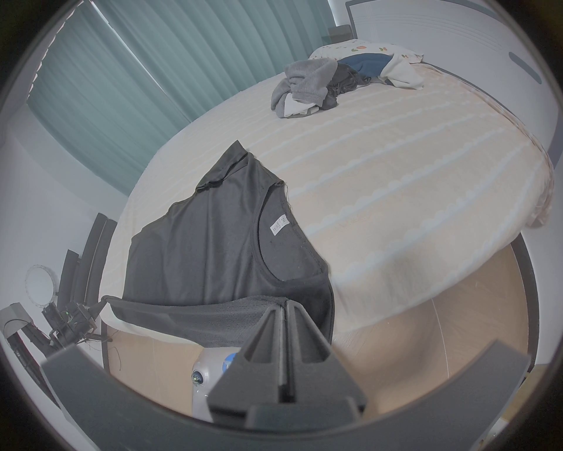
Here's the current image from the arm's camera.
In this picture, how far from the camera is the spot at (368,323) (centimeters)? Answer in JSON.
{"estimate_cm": 15.2}
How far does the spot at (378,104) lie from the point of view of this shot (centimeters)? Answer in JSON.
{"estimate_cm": 29.4}
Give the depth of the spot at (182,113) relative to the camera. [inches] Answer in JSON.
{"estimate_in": 46.0}
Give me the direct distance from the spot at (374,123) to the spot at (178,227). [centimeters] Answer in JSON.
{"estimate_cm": 52.1}
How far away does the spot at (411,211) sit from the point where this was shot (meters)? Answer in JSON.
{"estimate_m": 0.167}
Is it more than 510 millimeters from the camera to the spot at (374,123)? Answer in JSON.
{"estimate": false}
